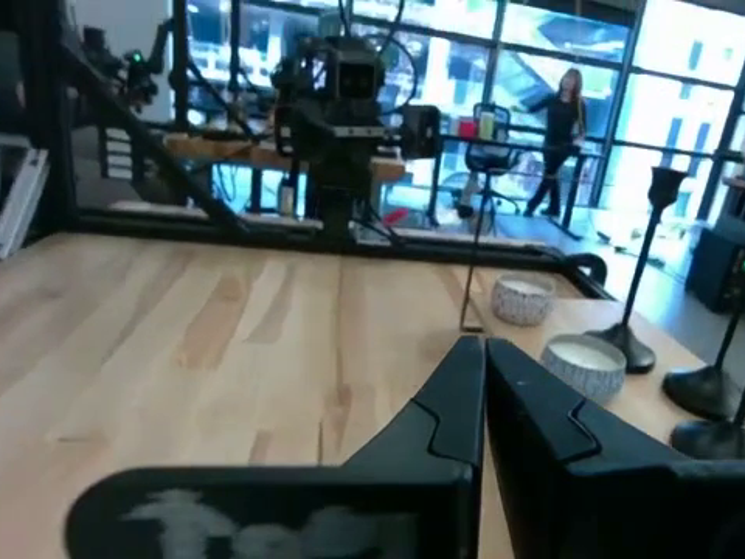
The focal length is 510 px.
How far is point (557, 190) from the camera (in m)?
4.21
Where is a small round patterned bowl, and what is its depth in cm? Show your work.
Location: (522, 295)
Edges: (491, 299), (553, 299)
Size in the image = 553 − 491 = 62 px
True size ≈ 6.0 cm
Depth = focal length × true size ÷ size in the image = 510 × 6.0 ÷ 62 = 49.4 cm
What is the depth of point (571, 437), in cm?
6.4
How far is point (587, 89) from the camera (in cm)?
419.1
